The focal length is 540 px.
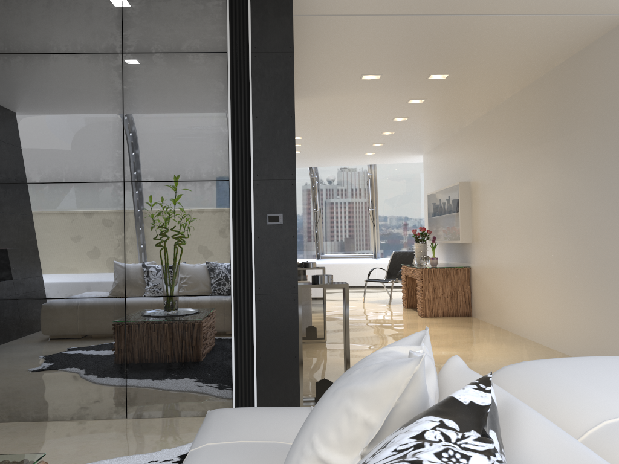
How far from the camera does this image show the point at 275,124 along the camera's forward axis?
366 centimetres

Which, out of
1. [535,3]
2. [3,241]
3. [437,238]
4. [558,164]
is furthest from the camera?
[437,238]

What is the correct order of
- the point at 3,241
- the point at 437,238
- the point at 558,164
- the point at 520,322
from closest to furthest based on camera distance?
the point at 3,241, the point at 558,164, the point at 520,322, the point at 437,238

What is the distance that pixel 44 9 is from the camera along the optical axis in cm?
362

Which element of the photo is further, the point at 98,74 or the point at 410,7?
the point at 410,7

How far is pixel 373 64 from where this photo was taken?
5268 mm

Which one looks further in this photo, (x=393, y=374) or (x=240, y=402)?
(x=240, y=402)

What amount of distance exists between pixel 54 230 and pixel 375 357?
303 centimetres

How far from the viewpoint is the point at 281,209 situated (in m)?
3.65

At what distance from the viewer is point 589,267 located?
4899 mm

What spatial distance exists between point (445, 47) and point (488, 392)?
14.7ft

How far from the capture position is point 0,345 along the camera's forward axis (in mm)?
3567

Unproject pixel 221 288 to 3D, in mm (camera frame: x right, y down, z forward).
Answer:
(-594, 382, 3623)

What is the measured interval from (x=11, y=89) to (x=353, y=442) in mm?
3599

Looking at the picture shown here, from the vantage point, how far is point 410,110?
7141 mm

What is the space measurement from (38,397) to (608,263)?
456 centimetres

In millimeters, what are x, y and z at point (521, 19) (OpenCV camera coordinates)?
(1684, -1688, 4248)

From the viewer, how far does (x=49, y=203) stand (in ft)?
11.8

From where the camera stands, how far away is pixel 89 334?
11.8 feet

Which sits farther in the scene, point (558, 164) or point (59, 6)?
point (558, 164)

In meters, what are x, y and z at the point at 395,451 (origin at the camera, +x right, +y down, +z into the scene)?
(0.12, 0.30, 0.74)

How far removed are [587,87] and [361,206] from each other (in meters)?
8.79

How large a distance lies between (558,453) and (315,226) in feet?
42.2
